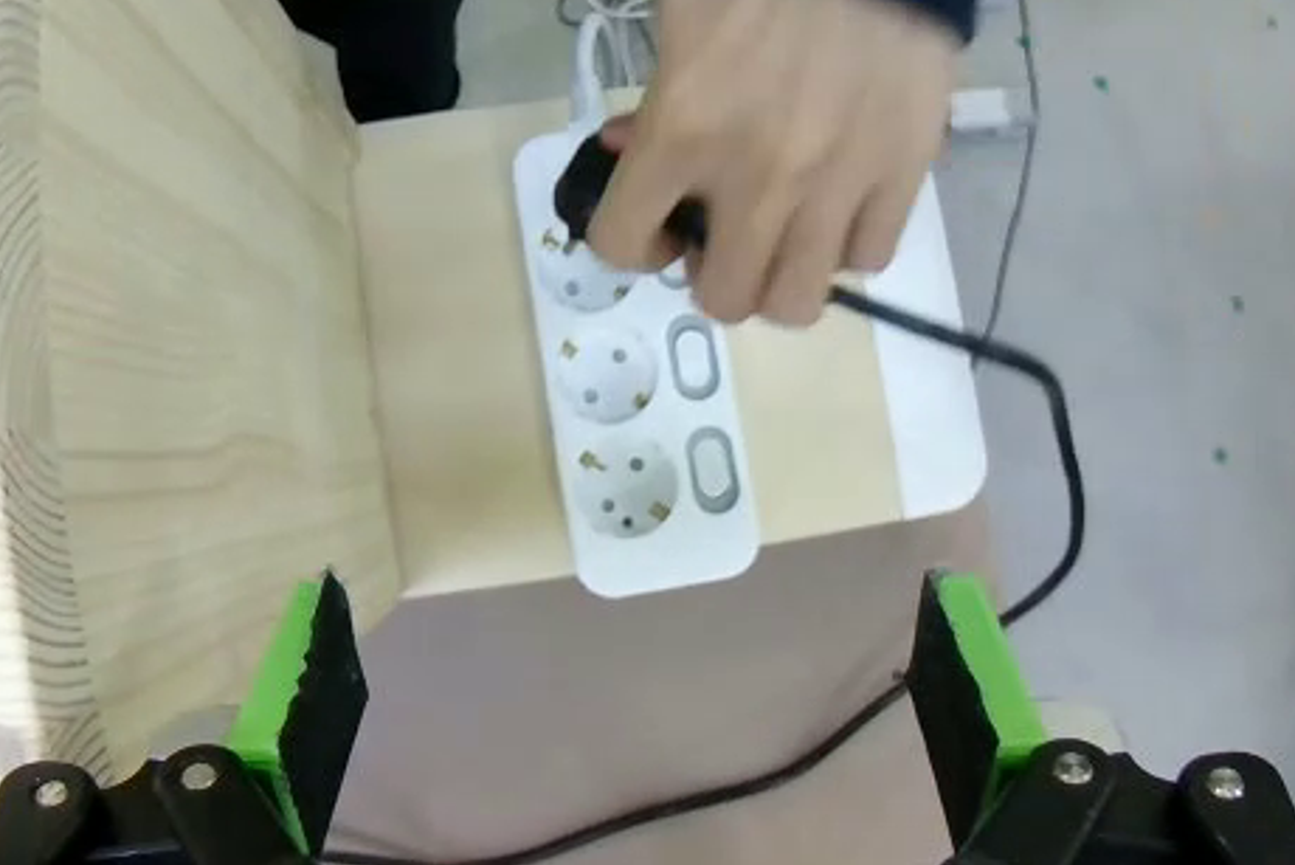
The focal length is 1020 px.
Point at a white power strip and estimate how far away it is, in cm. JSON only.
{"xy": [648, 443], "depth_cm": 37.1}
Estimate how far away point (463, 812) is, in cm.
43.6
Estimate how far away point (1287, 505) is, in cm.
138.0
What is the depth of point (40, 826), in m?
0.080
